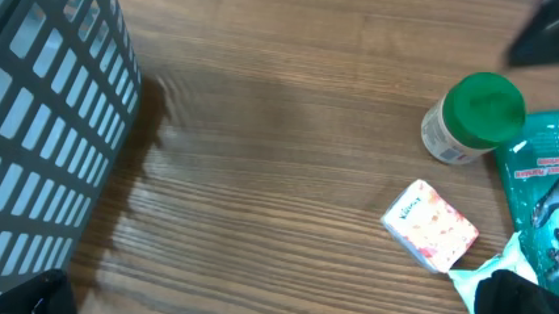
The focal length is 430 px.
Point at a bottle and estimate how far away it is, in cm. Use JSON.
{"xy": [474, 118], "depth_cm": 36.7}
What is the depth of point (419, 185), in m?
0.405
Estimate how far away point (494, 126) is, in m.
0.365
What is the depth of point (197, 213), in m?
0.418
